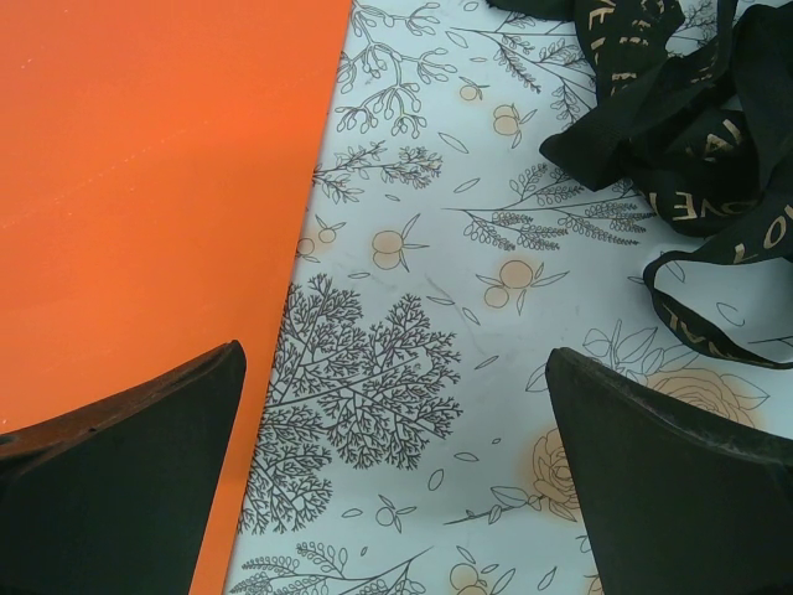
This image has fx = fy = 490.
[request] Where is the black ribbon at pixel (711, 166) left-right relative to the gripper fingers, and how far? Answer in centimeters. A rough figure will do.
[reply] 11 centimeters right
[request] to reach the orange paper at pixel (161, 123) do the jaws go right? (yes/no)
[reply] no
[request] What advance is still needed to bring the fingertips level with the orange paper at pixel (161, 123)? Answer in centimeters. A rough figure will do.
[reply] 10 centimeters
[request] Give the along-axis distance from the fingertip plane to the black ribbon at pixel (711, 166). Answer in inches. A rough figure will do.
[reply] 2 inches
